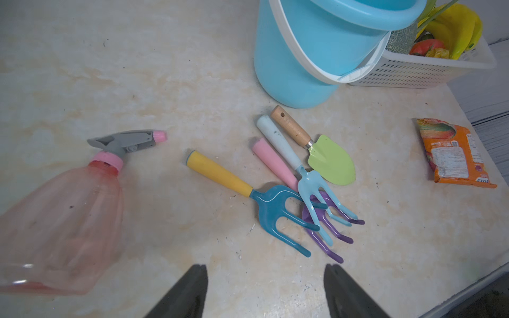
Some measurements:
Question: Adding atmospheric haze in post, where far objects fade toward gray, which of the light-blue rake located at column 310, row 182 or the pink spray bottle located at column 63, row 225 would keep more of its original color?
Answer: the pink spray bottle

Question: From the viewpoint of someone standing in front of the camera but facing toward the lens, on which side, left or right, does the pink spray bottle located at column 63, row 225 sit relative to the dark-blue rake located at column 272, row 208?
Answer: right

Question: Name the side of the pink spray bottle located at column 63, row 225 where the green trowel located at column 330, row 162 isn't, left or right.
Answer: left

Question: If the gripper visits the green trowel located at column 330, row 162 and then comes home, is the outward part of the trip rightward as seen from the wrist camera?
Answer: yes

